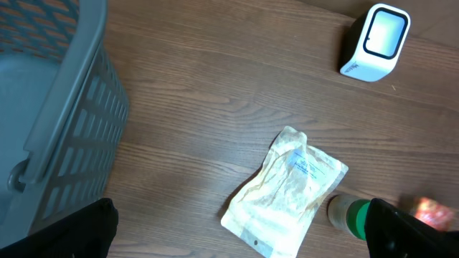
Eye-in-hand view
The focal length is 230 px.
- Relative to the gripper, where exactly is the grey plastic lattice basket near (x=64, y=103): left/right, above/below, ahead/behind? (in centimetres)
- Left: 11.4 cm; up: 1.8 cm; forward: 8.1 cm.
- The packet near (x=268, y=216) — how much sideways and how much up or down to line up? (in centimetres)
- Right: 6.7 cm; down: 24.6 cm.
- How far must the jaws travel forward to reach the level of the packet near (x=268, y=216)? (in centimetres)
- About 23.2 cm.
